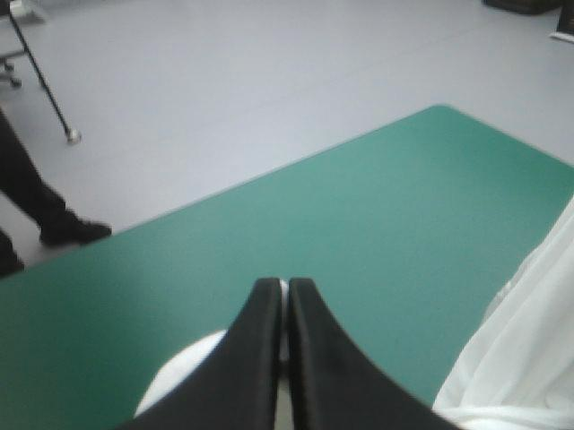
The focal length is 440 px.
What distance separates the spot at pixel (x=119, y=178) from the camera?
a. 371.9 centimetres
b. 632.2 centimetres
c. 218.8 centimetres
c
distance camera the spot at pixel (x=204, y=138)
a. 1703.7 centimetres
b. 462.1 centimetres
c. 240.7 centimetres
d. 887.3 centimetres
c
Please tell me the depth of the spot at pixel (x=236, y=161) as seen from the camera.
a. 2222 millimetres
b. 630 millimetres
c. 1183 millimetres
a
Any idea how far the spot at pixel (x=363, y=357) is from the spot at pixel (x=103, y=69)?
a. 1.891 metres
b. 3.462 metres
b
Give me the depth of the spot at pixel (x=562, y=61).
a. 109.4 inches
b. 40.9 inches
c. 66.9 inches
a
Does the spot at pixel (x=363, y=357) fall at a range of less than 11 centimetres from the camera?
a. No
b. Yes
b
